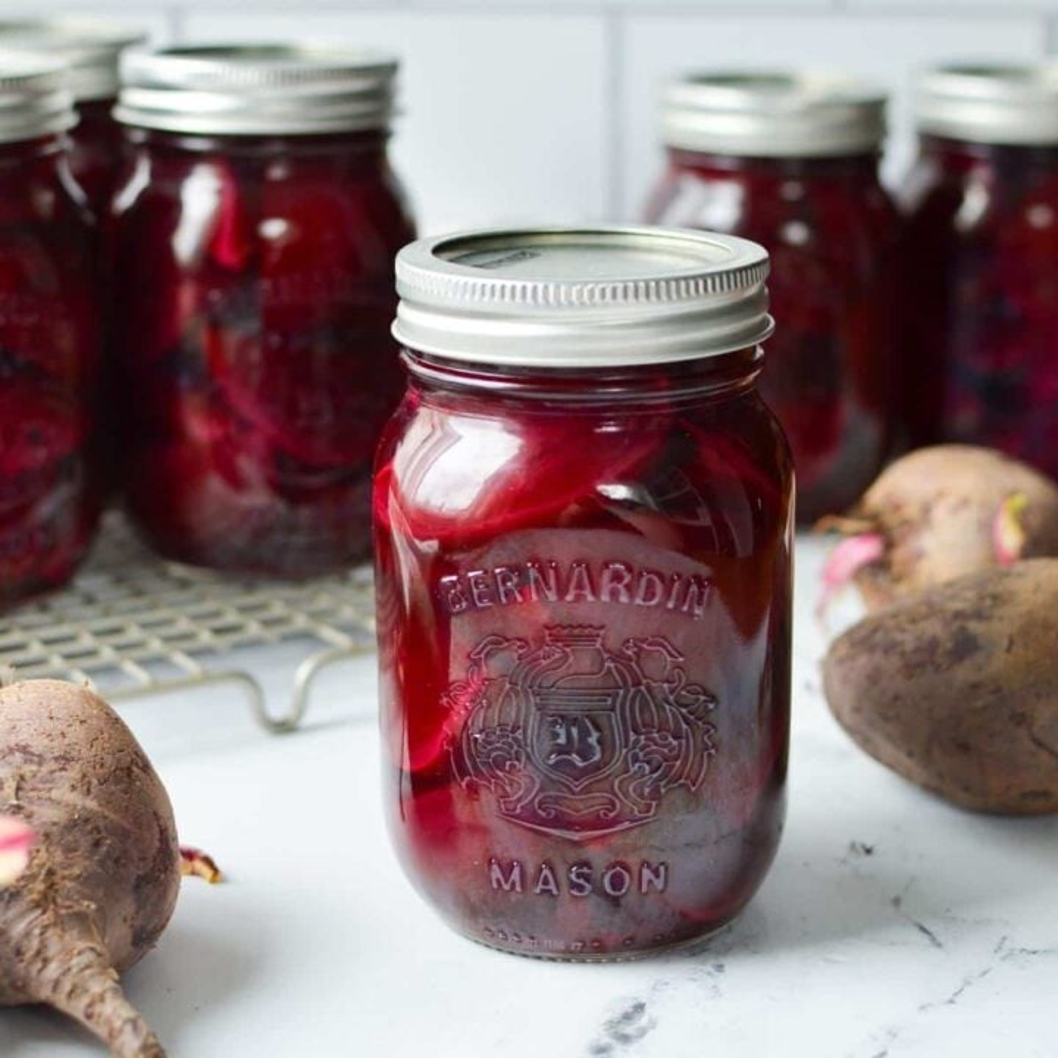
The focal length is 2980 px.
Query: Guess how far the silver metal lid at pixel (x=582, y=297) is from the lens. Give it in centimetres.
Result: 55.3 centimetres
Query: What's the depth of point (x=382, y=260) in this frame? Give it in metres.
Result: 0.761 metres
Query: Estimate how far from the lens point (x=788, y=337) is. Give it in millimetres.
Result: 822 millimetres
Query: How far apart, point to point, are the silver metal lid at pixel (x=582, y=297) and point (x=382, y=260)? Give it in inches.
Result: 8.4 inches
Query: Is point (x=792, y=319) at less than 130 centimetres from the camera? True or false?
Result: true
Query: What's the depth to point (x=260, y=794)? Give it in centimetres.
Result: 67.1 centimetres
